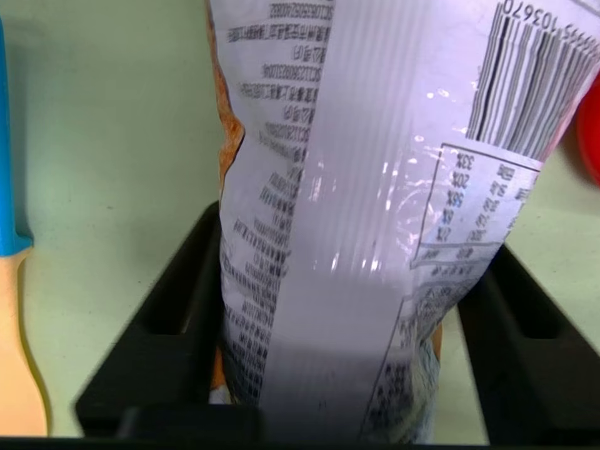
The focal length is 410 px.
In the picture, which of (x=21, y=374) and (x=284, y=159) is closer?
(x=284, y=159)

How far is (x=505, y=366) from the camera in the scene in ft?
0.254

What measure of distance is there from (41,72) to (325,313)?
12.5cm

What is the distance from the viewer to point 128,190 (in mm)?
135

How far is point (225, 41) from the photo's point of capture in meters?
0.069

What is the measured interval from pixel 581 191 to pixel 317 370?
9.9 cm

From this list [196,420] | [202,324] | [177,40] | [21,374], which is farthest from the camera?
[21,374]

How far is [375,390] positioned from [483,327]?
3.2 centimetres

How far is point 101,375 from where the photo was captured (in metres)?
0.069

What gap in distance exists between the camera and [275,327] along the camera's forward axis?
7.2 cm

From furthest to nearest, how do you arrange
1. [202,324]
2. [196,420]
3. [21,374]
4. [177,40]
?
1. [21,374]
2. [177,40]
3. [202,324]
4. [196,420]

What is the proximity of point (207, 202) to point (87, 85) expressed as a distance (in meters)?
0.053

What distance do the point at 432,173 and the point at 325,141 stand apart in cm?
1.7

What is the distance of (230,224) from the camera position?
0.255ft

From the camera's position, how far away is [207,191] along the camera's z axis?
0.132m

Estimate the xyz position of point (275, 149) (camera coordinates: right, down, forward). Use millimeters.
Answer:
(-4, -12, 66)

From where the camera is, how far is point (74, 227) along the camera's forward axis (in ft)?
0.462

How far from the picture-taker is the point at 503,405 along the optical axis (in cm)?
7.7

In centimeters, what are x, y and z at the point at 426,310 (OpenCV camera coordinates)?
(2.3, 1.5, 7.3)

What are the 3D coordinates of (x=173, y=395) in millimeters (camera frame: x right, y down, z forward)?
(-21, 28, 66)

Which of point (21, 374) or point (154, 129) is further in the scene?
point (21, 374)

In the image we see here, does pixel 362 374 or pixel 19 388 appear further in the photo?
pixel 19 388

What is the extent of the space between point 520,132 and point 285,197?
0.038 meters
